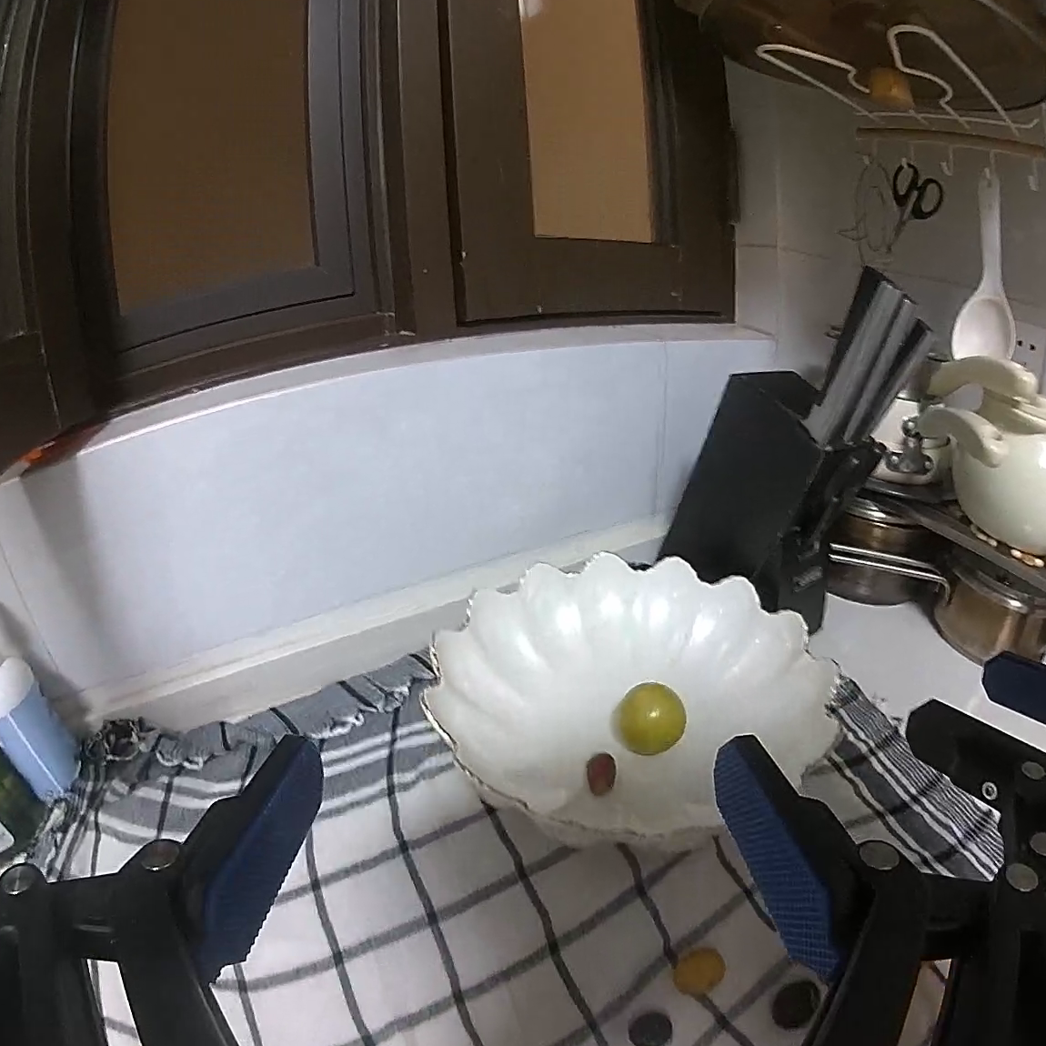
Side to side, the width of the green round fruit @ x=648, y=717 is about 4.8 centimetres.
Between the grey-and-white checked cloth @ x=446, y=971 and the green round fruit @ x=648, y=717, the one that lies farther from the camera is the green round fruit.
The picture puts the white scalloped bowl @ x=537, y=671 at a depth of 44.0 centimetres.
